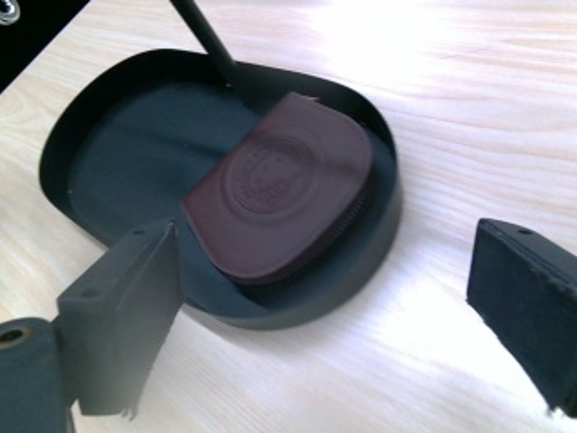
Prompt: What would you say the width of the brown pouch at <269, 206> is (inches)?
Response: about 4.1 in

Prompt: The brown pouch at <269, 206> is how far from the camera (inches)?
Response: about 8.2 in

